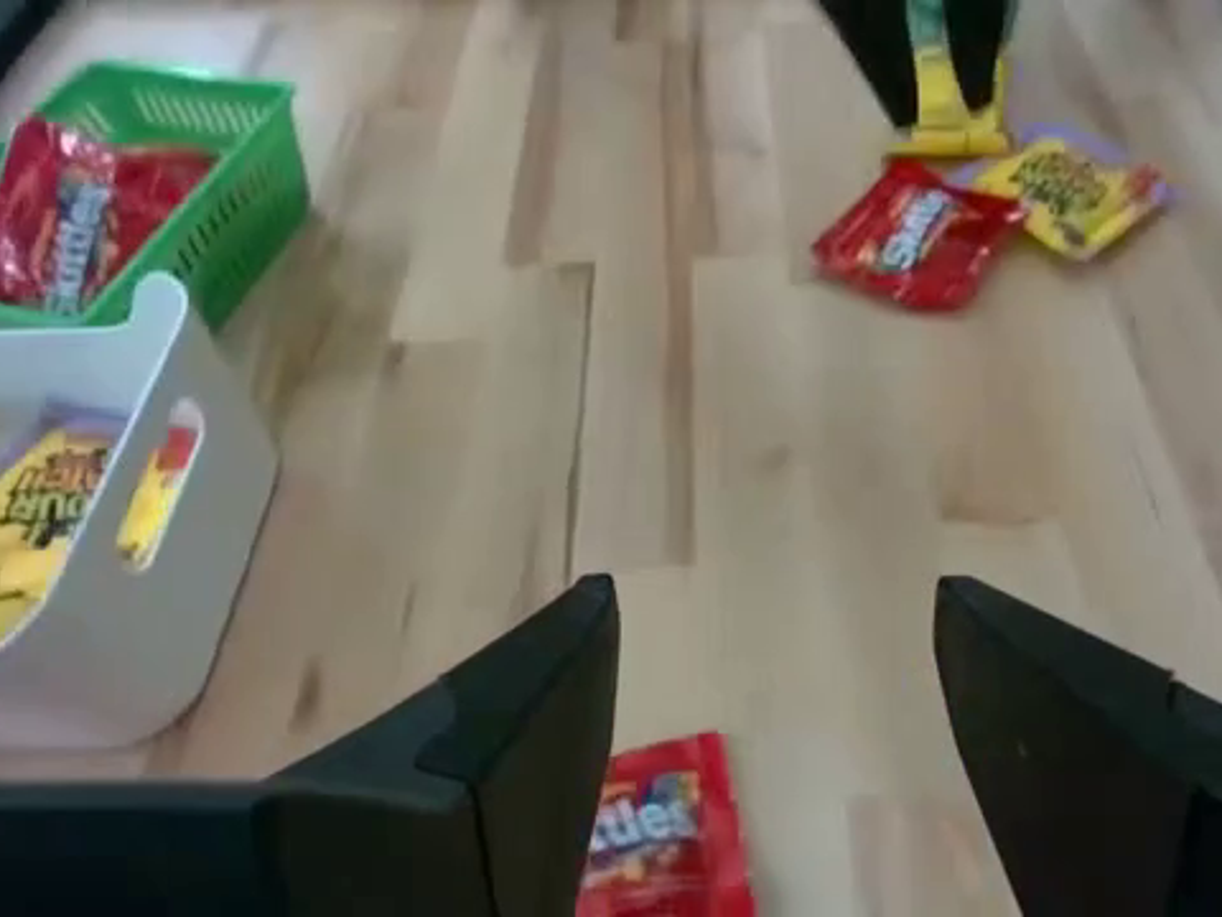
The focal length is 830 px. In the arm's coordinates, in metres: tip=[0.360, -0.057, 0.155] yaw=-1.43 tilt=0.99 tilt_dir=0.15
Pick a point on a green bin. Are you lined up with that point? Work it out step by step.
Green bin: at (128, 103)
Spot straight below the gripper: (754, 860)
Offset right in the image ≈ -0.289 m
Offset up in the image ≈ 0.327 m
Image right, in the arm's axes = (cos(yaw), sin(yaw)) = (cos(-1.43), sin(-1.43)) = (0.140, -0.990)
Image up, in the arm's axes = (-sin(yaw), cos(yaw)) = (0.990, 0.140)
Move = offset right * image right + offset up * image up = -0.289 * (0.140, -0.990) + 0.327 * (0.990, 0.140) = (0.283, 0.332) m
New position = tip + move = (0.360, -0.057) + (0.283, 0.332) = (0.643, 0.275) m
Distance to move = sqrt(0.283^2 + 0.332^2) = 0.436 m
Lined up (within 0.02 m)? 0.436 >= 0.02, so no
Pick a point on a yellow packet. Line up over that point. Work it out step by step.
Yellow packet: at (1090, 194)
Spot straight below the gripper: (754, 860)
Offset right in the image ≈ 0.160 m
Offset up in the image ≈ 0.265 m
Image right, in the arm's axes = (cos(yaw), sin(yaw)) = (cos(-1.43), sin(-1.43)) = (0.140, -0.990)
Image up, in the arm's axes = (-sin(yaw), cos(yaw)) = (0.990, 0.140)
Move = offset right * image right + offset up * image up = 0.160 * (0.140, -0.990) + 0.265 * (0.990, 0.140) = (0.285, -0.121) m
New position = tip + move = (0.360, -0.057) + (0.285, -0.121) = (0.645, -0.178) m
Distance to move = sqrt(0.285^2 + (-0.121)^2) = 0.310 m
Already lined up (within 0.02 m)? 0.310 >= 0.02, so no
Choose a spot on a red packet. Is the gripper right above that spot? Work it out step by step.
Red packet: at (910, 245)
Spot straight below the gripper: (754, 860)
Offset right in the image ≈ 0.076 m
Offset up in the image ≈ 0.239 m
Image right, in the arm's axes = (cos(yaw), sin(yaw)) = (cos(-1.43), sin(-1.43)) = (0.140, -0.990)
Image up, in the arm's axes = (-sin(yaw), cos(yaw)) = (0.990, 0.140)
Move = offset right * image right + offset up * image up = 0.076 * (0.140, -0.990) + 0.239 * (0.990, 0.140) = (0.247, -0.042) m
New position = tip + move = (0.360, -0.057) + (0.247, -0.042) = (0.607, -0.099) m
Distance to move = sqrt(0.247^2 + (-0.042)^2) = 0.251 m
Lined up (within 0.02 m)? 0.251 >= 0.02, so no
